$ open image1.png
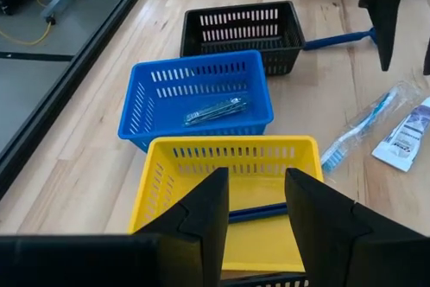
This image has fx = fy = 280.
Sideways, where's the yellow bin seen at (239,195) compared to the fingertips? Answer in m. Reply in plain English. Roughly 0.004 meters to the left.
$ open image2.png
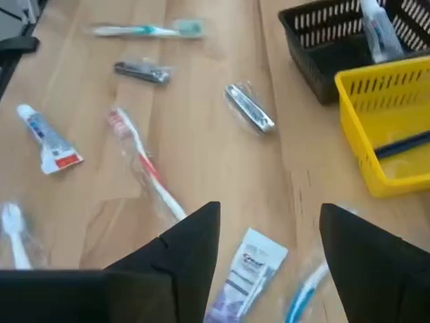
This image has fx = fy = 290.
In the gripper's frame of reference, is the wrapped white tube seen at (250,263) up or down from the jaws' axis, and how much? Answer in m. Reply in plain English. Go 0.097 meters down.
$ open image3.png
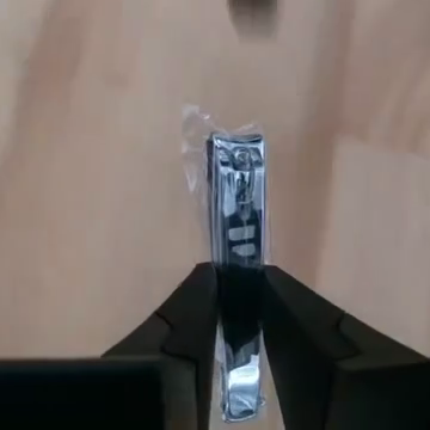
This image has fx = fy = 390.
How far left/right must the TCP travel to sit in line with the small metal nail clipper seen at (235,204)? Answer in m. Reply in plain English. Around 0.002 meters to the left.
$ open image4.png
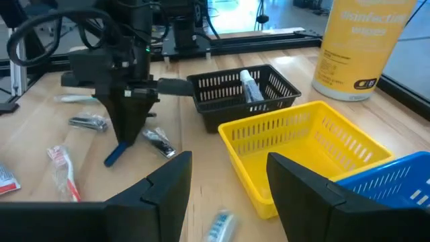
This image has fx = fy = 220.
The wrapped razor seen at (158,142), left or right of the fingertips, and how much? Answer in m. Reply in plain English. Just about 0.091 meters to the left.
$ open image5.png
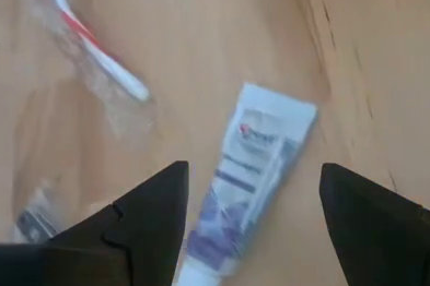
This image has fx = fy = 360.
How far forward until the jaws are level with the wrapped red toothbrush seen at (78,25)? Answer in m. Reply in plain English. Looks like 0.123 meters.
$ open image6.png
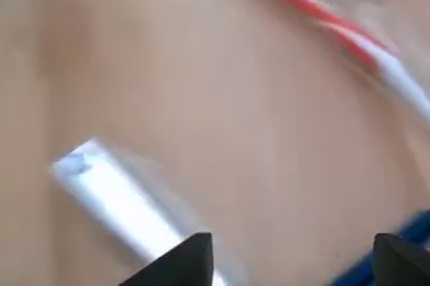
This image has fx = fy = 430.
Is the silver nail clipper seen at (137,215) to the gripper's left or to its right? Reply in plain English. Should be left.
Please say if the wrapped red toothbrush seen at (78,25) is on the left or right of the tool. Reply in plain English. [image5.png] Left.
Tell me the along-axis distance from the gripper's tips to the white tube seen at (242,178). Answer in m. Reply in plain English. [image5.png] The white tube seen at (242,178): 0.038 meters.
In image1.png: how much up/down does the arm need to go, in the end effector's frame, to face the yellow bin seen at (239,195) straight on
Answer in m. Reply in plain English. That's 0.099 meters down, gripper frame.
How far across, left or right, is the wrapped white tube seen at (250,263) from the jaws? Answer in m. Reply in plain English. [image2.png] 0.009 meters to the left, approximately.
